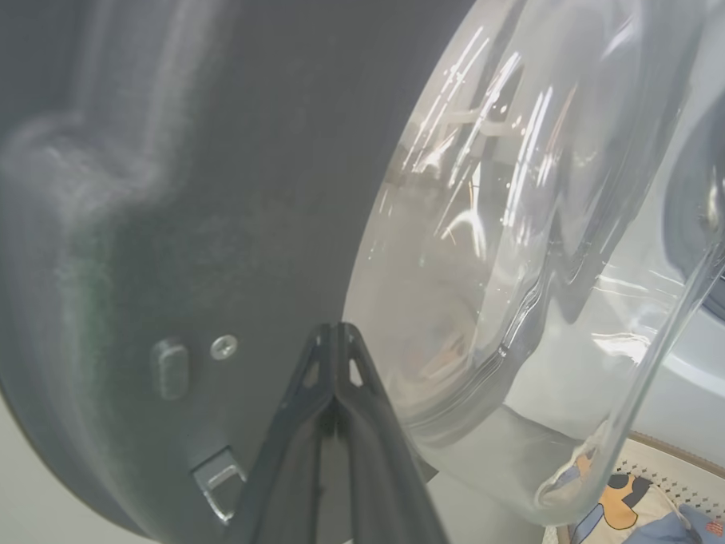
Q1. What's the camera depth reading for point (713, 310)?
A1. about 16.1 inches

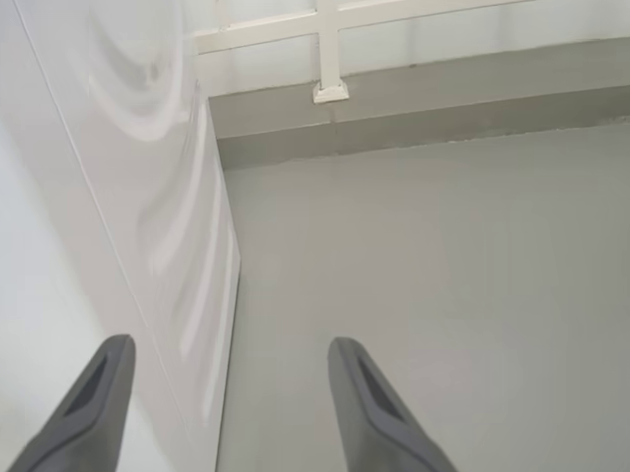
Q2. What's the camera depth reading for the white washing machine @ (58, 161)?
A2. about 8.4 inches

